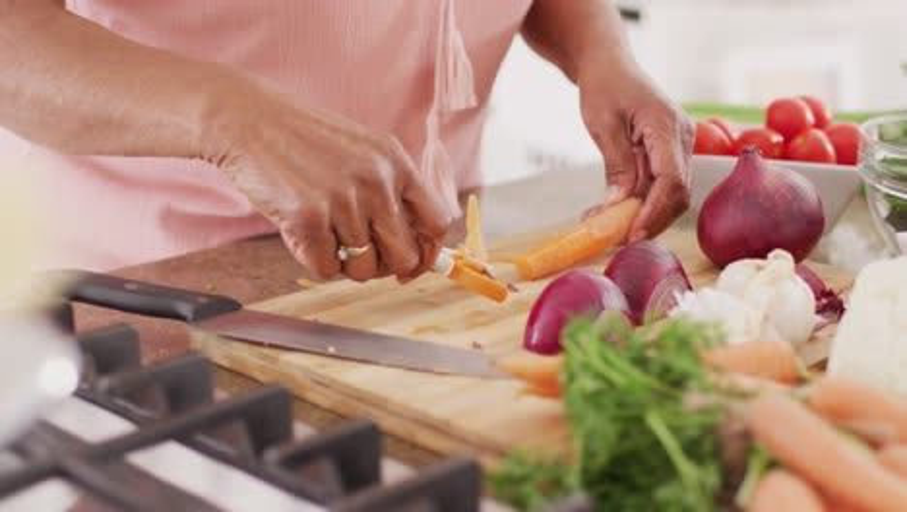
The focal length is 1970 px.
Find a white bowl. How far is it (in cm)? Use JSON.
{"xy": [814, 173], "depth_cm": 157.3}
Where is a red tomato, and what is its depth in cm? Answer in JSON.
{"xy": [762, 142], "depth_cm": 168.1}
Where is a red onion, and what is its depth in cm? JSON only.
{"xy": [760, 214], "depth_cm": 145.3}
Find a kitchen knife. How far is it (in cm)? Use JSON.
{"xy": [274, 326], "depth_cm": 129.7}
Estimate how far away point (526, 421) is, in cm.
115.5
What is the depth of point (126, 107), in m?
1.331
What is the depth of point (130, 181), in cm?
155.5
